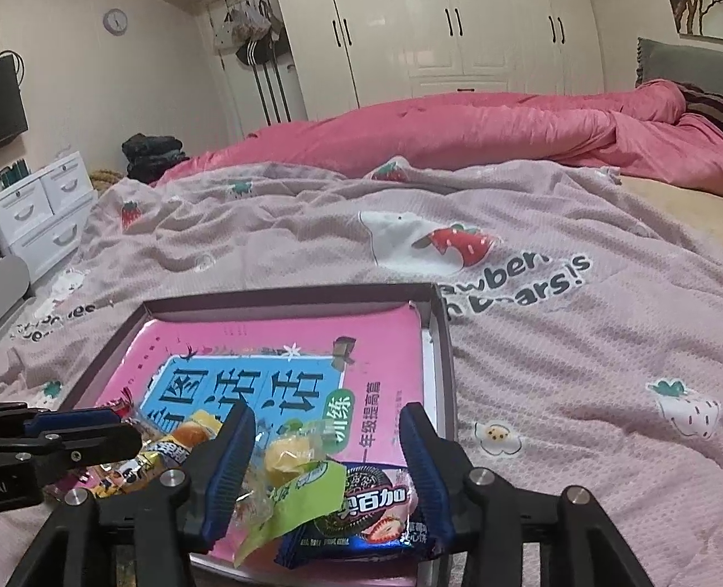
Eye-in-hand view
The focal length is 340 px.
Q: Could you estimate how far the green pack is from the camera in cm? (Use "unknown" if it's out of view.)
A: Approximately 11.9 cm.
Q: closer one? the spot at 194,147 / the pink quilt near 501,134
(Use "unknown" if it's out of view.)
A: Closer: the pink quilt near 501,134
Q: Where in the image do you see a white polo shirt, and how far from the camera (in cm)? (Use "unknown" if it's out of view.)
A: unknown
Q: What's the depth to the blue cookie pack in cm? (Use "unknown" if it's out of view.)
A: It's roughly 12.9 cm from the lens.
